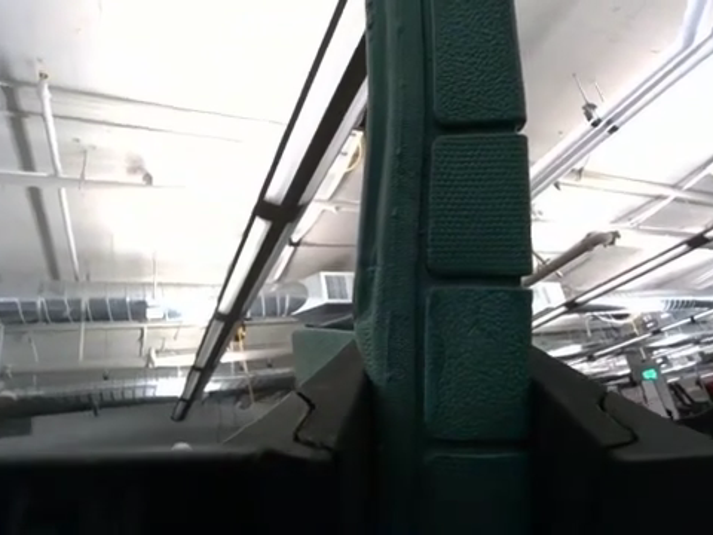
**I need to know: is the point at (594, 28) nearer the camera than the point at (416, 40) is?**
Nope

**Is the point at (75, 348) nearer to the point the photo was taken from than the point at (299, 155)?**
Nope

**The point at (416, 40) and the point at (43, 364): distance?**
It comes to 5.54 metres.

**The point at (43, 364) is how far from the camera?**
4.68 metres.

